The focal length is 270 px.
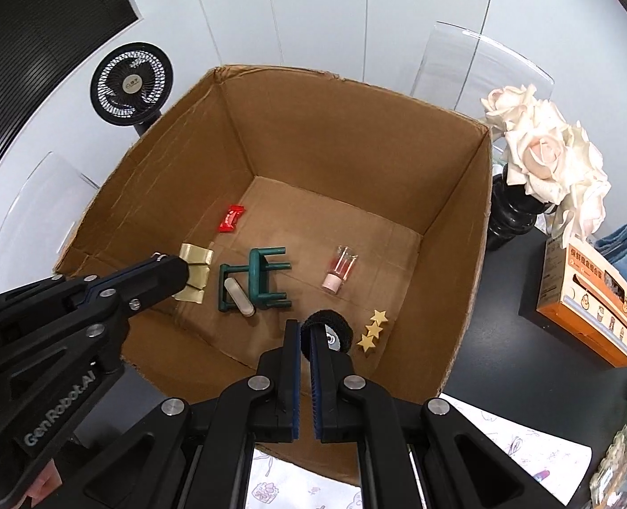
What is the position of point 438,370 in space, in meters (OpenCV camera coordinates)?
(0.070, 0.064, 0.130)

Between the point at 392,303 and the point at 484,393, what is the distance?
0.657 feet

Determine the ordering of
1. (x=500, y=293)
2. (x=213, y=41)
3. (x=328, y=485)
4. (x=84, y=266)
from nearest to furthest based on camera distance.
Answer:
1. (x=84, y=266)
2. (x=328, y=485)
3. (x=500, y=293)
4. (x=213, y=41)

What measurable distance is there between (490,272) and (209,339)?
0.420 meters

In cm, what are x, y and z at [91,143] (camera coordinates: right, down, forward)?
(-96.7, -49.5, 82.9)

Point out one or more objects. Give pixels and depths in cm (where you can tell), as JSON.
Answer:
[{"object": "white stick", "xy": [239, 297], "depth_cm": 33.0}, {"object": "table", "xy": [535, 346]}, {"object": "green stool", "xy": [257, 279], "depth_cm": 29.4}, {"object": "gold binder clip", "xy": [193, 272]}, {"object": "small pink bottle", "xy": [339, 269], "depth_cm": 35.0}, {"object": "orange carton", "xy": [588, 288]}]

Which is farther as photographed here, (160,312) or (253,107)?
(160,312)

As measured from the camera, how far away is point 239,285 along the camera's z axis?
344 millimetres

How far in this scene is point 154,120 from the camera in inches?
24.83

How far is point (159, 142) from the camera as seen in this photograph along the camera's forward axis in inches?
8.99

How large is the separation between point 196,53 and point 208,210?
135.6cm

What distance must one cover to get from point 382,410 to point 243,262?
329 mm

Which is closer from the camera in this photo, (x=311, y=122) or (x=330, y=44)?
(x=311, y=122)

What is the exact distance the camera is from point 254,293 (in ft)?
0.948

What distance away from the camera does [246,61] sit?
46.40 inches

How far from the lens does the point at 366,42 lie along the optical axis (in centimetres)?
84.7

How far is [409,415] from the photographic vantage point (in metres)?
0.067

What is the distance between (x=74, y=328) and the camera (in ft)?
0.243
